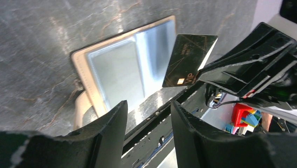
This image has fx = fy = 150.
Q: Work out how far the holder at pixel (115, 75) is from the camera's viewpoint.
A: 17 centimetres.
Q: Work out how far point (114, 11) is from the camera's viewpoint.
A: 16 centimetres.
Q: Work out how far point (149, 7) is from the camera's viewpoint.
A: 19 centimetres.
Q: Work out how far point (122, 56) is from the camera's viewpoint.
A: 17 centimetres.
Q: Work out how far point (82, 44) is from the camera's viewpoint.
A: 14 centimetres.
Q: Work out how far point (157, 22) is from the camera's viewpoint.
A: 20 centimetres.
